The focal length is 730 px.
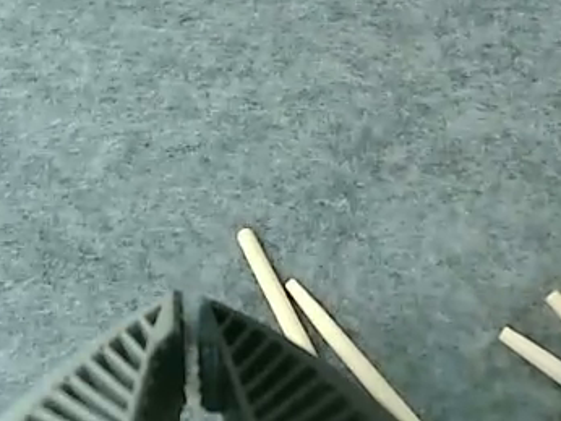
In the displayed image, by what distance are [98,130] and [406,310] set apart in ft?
0.40

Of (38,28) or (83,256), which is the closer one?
(83,256)

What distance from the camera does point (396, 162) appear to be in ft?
0.78

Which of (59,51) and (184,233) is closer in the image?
(184,233)

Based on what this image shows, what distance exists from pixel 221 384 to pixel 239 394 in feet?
0.04

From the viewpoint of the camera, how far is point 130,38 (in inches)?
10.85

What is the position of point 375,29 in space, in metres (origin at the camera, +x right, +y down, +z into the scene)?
(0.034, -0.066, 0.266)

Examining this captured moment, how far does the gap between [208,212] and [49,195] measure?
0.183 ft

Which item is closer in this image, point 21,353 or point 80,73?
point 21,353

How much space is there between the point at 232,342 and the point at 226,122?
140 mm

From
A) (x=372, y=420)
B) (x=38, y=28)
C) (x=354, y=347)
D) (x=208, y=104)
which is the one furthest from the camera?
(x=38, y=28)

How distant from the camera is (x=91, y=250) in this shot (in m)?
0.23

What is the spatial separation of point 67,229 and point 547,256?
5.86 inches

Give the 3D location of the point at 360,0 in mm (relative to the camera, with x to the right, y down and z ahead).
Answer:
(30, -78, 274)

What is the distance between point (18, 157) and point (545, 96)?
0.18 meters

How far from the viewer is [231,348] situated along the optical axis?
0.12 metres

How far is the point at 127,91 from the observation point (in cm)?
26.3

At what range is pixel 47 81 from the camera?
0.879ft

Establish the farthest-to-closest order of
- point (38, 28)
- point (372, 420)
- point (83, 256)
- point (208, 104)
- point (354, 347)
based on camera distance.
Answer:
1. point (38, 28)
2. point (208, 104)
3. point (83, 256)
4. point (354, 347)
5. point (372, 420)

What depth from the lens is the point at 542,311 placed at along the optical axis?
0.21 m

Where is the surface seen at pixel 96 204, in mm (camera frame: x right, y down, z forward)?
(-61, -2, 240)

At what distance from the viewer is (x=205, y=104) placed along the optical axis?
0.844ft

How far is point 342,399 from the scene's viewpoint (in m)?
0.10
